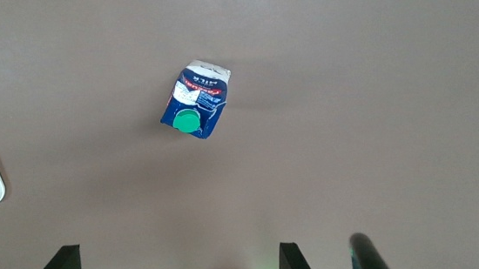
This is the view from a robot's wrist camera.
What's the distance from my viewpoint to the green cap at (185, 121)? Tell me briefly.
The camera is 447 millimeters from the green cap at (185, 121).
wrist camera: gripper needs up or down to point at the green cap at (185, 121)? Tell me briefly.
Move up in the image.
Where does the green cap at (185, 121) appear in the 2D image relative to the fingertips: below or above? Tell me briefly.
The green cap at (185, 121) appears above the fingertips in the 2D image.
